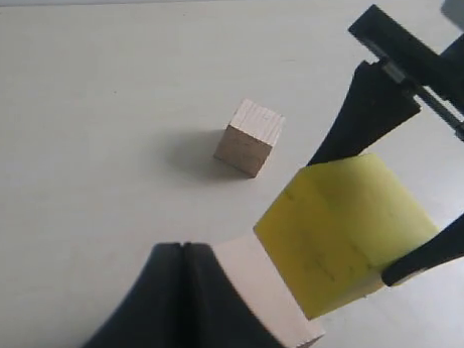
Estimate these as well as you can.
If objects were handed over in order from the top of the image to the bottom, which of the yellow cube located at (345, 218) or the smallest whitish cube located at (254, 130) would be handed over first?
the smallest whitish cube
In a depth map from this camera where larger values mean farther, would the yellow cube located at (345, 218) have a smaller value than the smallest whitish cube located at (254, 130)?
yes
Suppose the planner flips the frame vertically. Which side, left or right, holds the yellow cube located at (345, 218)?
right
